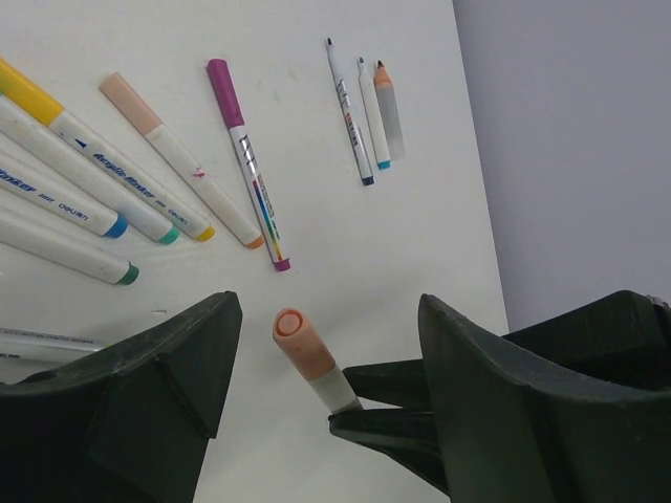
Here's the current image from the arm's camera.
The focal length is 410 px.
The range from the camera to point <442, 375> is 11.0cm.
The picture puts point <234, 343> at a depth of 14.2cm.
Between point <284, 84> and point <68, 39>, the object deeper in the scene is point <284, 84>.
Between point <327, 133> and point <381, 399>, the object deeper in the scene is point <327, 133>.
